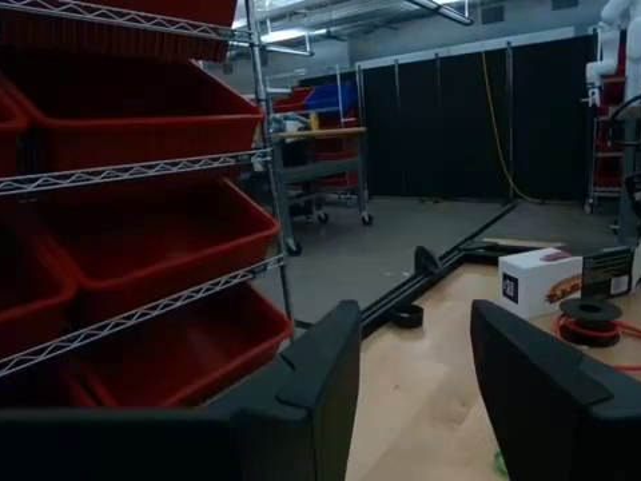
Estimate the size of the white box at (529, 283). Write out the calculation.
Physical size ≈ 10.6 cm
Edge pixels: (501, 283), (581, 283)
Apparent size = 581 − 501 = 80 px
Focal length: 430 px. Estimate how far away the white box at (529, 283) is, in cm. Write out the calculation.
Distance = focal length × physical size ÷ apparent size = 430 × 10.6 ÷ 80 = 57.0 cm
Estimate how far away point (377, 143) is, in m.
5.046
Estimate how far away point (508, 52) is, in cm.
419.1
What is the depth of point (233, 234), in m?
1.327
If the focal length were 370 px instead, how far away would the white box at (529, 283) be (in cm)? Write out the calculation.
Distance = focal length × physical size ÷ apparent size = 370 × 10.6 ÷ 80 = 49.0 cm
